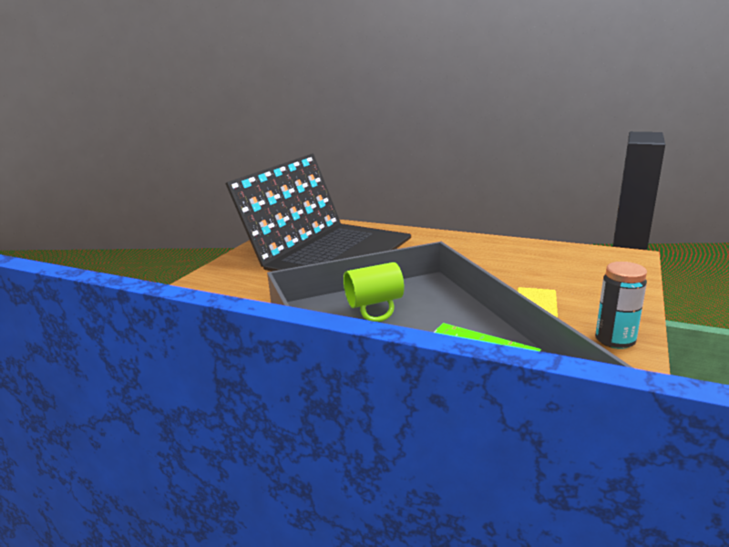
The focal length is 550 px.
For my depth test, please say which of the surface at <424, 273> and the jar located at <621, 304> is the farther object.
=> The surface at <424, 273>.
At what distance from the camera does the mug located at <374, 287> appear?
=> 3.4 ft.
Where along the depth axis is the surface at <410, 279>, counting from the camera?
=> 4.0 ft.
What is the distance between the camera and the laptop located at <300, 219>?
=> 4.8 ft.
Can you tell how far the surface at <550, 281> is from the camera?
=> 3.9 ft.
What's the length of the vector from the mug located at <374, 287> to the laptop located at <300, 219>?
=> 1.6 ft.
